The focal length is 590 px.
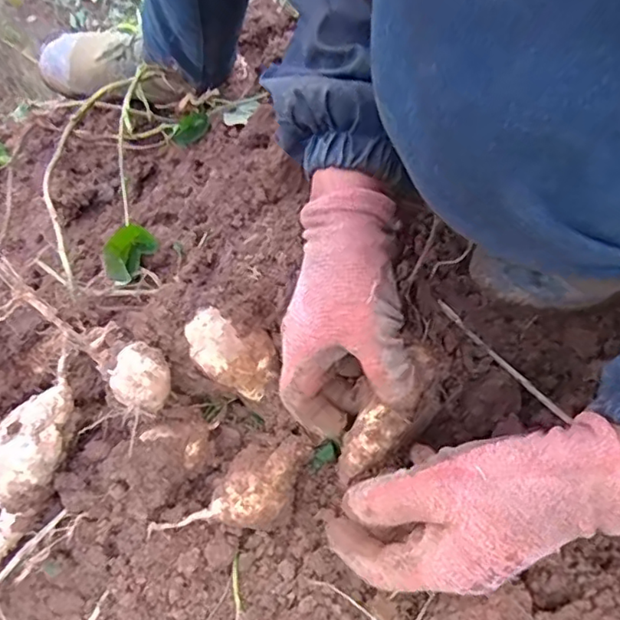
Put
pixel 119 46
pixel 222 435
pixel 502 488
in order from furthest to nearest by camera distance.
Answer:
pixel 119 46, pixel 222 435, pixel 502 488

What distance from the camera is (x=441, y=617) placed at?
31.5 cm

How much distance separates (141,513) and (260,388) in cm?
11.7

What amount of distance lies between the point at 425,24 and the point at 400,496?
0.688 ft

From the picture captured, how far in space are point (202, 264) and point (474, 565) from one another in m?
0.31

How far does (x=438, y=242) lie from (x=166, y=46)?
0.39m

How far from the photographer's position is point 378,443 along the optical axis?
0.35 meters

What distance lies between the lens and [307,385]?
0.36 m

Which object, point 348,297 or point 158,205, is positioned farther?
point 158,205

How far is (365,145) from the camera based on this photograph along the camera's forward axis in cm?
33.4

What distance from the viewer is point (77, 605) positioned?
401 millimetres

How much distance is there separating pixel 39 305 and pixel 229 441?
0.555 ft

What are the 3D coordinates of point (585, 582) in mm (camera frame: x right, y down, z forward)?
(149, 149, 330)

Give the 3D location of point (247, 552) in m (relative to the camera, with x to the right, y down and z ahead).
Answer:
(-0.042, 0.163, 0.385)

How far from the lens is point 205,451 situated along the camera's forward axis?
0.41 m

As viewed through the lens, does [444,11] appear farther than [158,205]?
No

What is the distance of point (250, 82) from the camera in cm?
77.0

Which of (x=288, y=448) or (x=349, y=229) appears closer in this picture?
(x=349, y=229)

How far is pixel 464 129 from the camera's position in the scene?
169 millimetres

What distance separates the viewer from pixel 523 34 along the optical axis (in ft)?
0.49

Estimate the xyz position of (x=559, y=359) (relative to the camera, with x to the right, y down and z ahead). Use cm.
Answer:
(17.3, 3.6, 43.0)

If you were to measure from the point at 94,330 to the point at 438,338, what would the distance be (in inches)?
10.36

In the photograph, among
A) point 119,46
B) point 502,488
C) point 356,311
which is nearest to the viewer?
point 502,488
